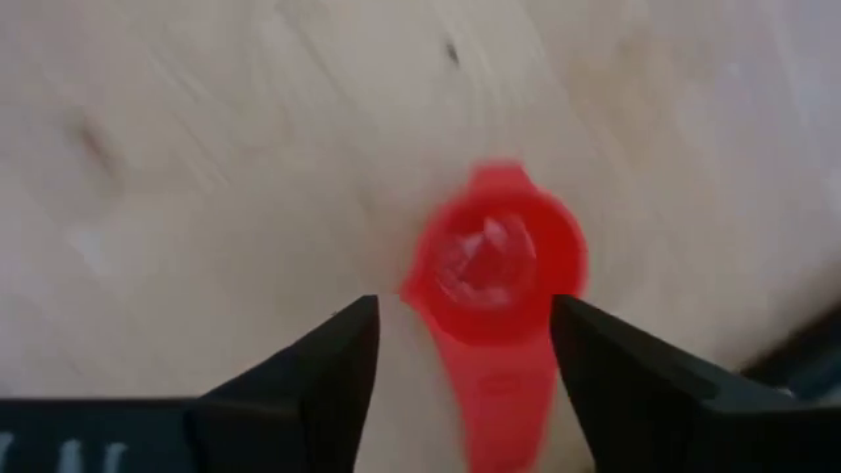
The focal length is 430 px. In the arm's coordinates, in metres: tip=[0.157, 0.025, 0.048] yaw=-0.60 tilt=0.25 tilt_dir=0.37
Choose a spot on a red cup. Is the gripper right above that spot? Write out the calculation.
Red cup: pixel (493, 268)
Where the gripper would land: (430, 267)
Error right in the picture ~ 0.023 m
Error up in the picture ~ 0.000 m
Picture right, in the arm's axes = (cos(yaw), sin(yaw)) = (cos(-0.60), sin(-0.60)) = (0.825, -0.565)
Picture up, in the arm's axes = (-sin(yaw), cos(yaw)) = (0.565, 0.825)
Move = error right * picture right + error up * picture up = 0.023 * (0.825, -0.565) + 0.000 * (0.565, 0.825) = (0.019, -0.013) m
Goal = tip + move = (0.157, 0.025) + (0.019, -0.013) = (0.176, 0.012) m
Length of the move = sqrt(0.019**2 + (-0.013)**2) = 0.023 m
Lined up (within 0.02 m)? 0.023 >= 0.02, so no
